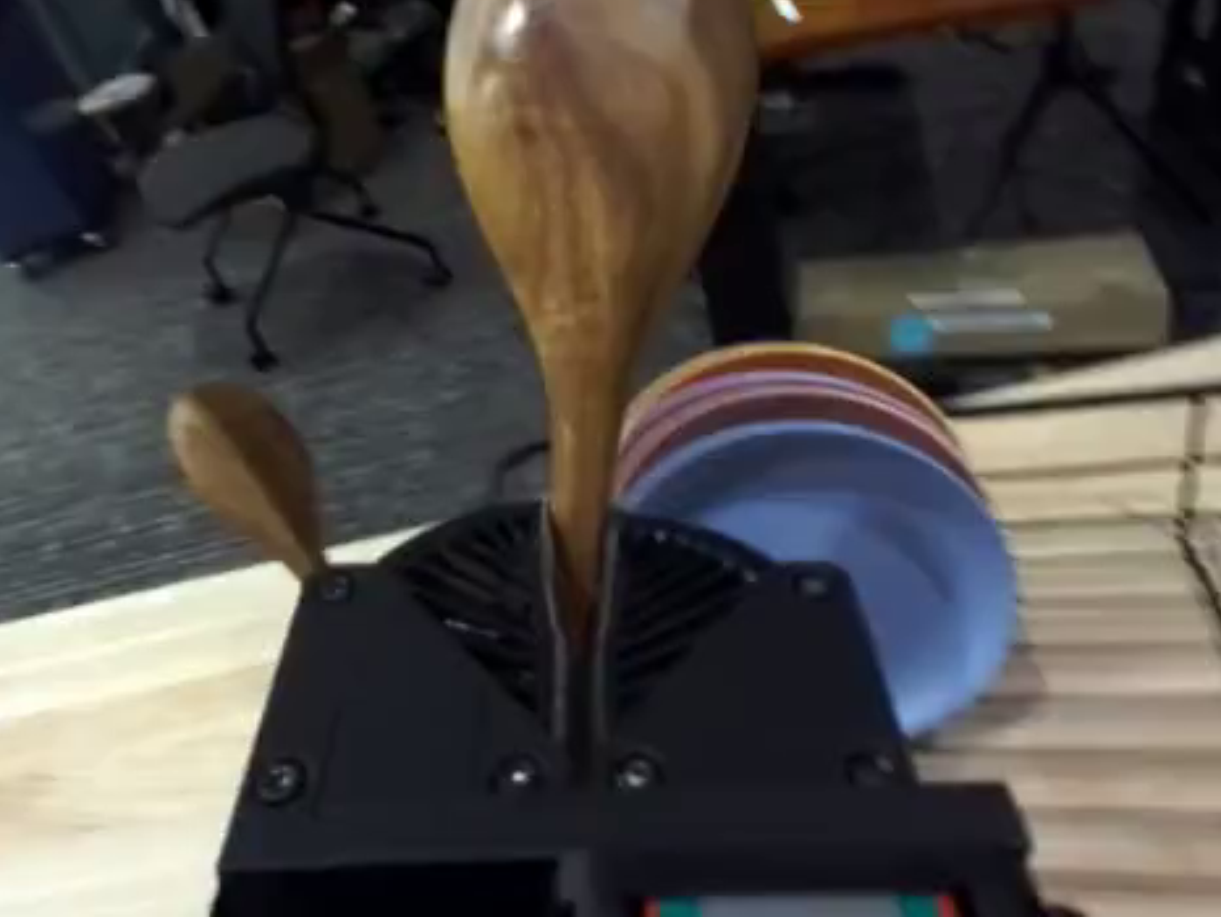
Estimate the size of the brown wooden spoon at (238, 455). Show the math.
Real span: about 8.5 cm
Edge pixels: (180, 396), (320, 537)
Span in the image = sqrt((320 - 180)^2 + (537 - 396)^2) = 199 px
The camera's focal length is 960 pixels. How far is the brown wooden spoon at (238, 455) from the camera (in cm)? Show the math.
Distance from the camera = focal length * real span / span in the image = 960 * 8.5 / 199 = 41.0 cm
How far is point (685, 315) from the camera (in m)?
2.239
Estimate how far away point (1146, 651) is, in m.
0.477
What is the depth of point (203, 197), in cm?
217.8
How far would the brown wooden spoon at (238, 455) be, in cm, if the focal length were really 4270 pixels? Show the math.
Distance from the camera = focal length * real span / span in the image = 4270 * 8.5 / 199 = 182.4 cm
